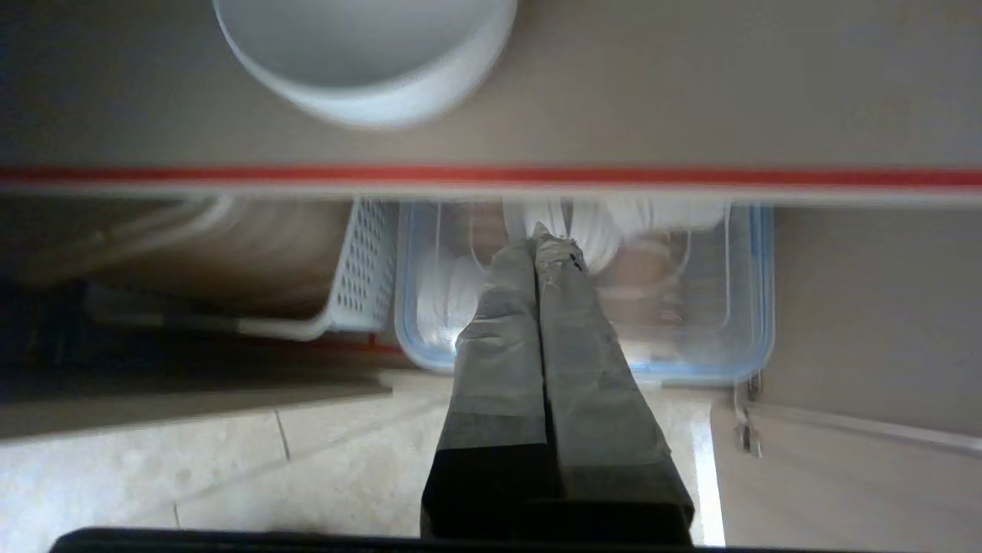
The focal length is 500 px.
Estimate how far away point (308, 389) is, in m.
0.43
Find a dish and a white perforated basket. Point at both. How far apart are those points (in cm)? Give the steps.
Dish: at (360, 53), depth ≈ 21.3 cm
White perforated basket: at (360, 269), depth ≈ 51.3 cm
Offset across the image ≈ 12.0 cm
Depth offset = 51.3 - 21.3 = 30.0 cm
Straight-line distance = sqrt(offset across the image^2 + depth offset^2) = sqrt(12.0^2 + 30.0^2) = 32.3 cm
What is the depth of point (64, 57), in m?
0.26
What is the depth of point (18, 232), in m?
0.34
